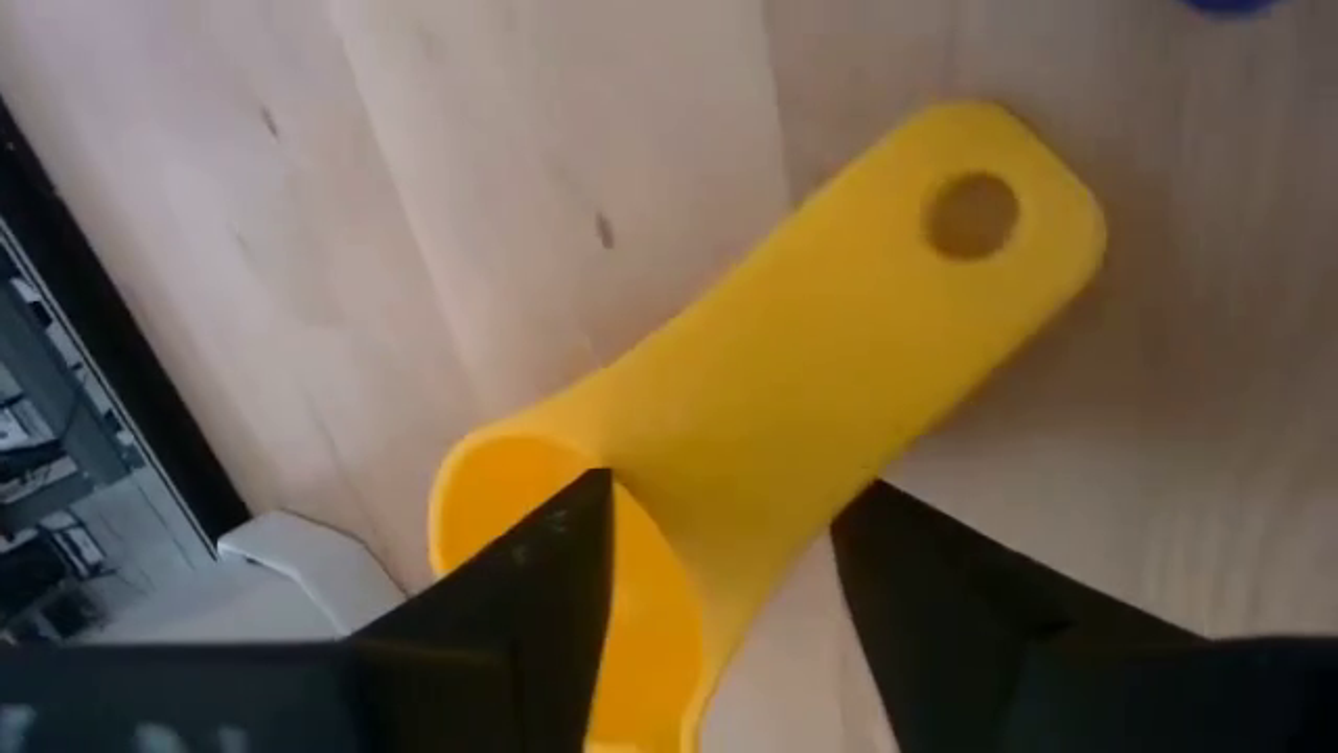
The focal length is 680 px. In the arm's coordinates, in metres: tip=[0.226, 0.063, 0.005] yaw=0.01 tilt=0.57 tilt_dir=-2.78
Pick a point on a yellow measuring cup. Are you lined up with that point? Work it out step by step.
Yellow measuring cup: at (795, 398)
Spot straight below the gripper: (737, 500)
Gap right in the picture ≈ 0.009 m
Gap up in the picture ≈ 0.026 m
Picture right, in the arm's axes = (cos(yaw), sin(yaw)) = (cos(0.01), sin(0.01)) = (1.000, 0.010)
Picture up, in the arm's axes = (-sin(yaw), cos(yaw)) = (-0.010, 1.000)
Move = gap right × picture right + gap up × picture up = 0.009 × (1.000, 0.010) + 0.026 × (-0.010, 1.000) = (0.009, 0.026) m
Goal = tip + move = (0.226, 0.063) + (0.009, 0.026) = (0.235, 0.089) m
Distance to move = √(0.009² + 0.026²) = 0.028 m
Lined up (within 0.02 m)? 0.028 ≥ 0.02, so no
